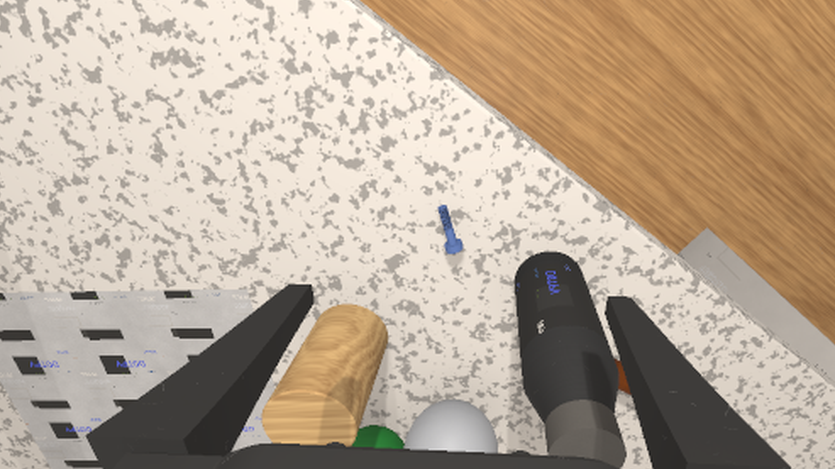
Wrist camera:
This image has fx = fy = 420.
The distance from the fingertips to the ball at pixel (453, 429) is 171 mm.
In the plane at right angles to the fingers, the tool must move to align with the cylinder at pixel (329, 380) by 76 mm left and 91 mm down.
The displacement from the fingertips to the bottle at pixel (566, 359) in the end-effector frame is 44 mm right, 49 mm down and 23 mm forward.
